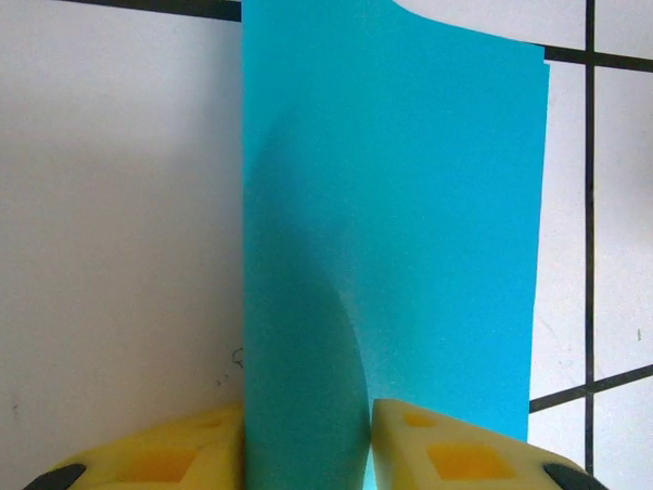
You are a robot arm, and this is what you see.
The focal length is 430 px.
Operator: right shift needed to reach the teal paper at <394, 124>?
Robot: yep
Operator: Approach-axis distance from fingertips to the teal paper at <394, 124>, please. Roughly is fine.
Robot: 0.03 meters
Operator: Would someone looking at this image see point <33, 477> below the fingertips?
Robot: yep
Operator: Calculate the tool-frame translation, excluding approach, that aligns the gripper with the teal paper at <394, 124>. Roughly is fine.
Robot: right 0.02 meters, up 0.06 meters
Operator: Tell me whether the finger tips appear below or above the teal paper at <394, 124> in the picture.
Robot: below
